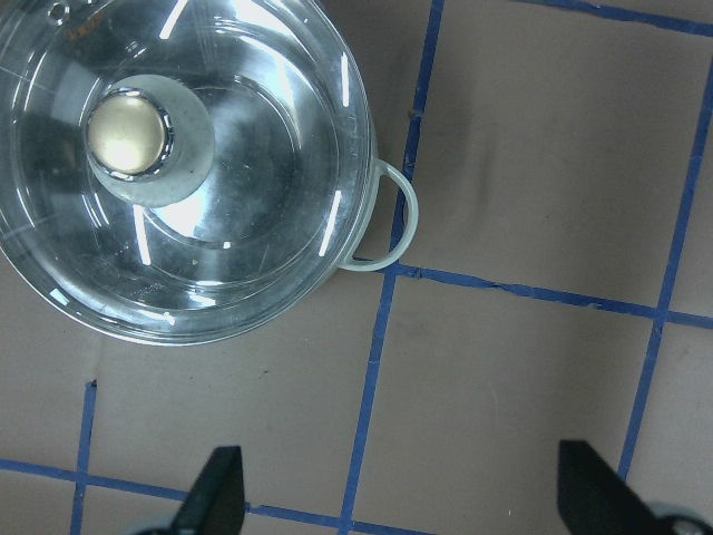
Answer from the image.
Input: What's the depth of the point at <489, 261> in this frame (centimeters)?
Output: 44
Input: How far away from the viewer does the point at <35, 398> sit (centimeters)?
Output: 47
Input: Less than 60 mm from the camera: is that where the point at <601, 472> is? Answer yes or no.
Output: No.
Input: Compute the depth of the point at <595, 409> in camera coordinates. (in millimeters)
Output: 455
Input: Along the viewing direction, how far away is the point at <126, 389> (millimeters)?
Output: 463
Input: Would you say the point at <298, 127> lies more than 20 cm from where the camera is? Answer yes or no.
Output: Yes.
